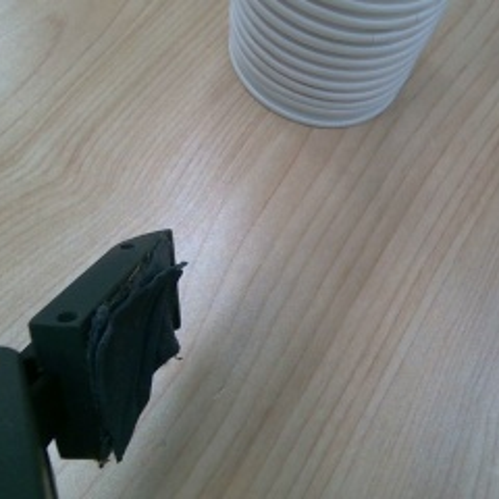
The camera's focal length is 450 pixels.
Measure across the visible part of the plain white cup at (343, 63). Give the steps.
Actual size ~ 6.6 cm
Endpoints: (233, 63), (414, 63)
Apparent size = 414 - 233 = 181 px
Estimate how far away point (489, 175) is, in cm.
17.9
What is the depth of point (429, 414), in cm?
14.2
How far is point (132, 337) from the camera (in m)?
0.076
